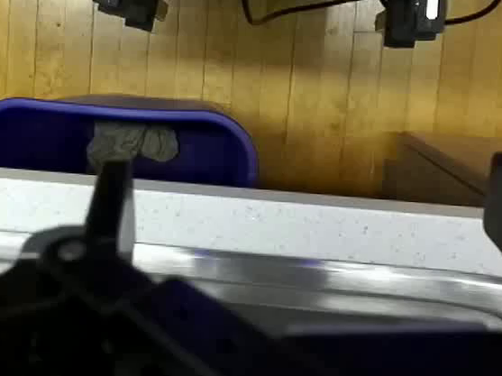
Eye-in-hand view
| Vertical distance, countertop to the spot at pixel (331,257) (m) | 0.000 |
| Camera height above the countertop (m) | 0.465 |
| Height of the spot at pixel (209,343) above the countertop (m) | 0.387 |
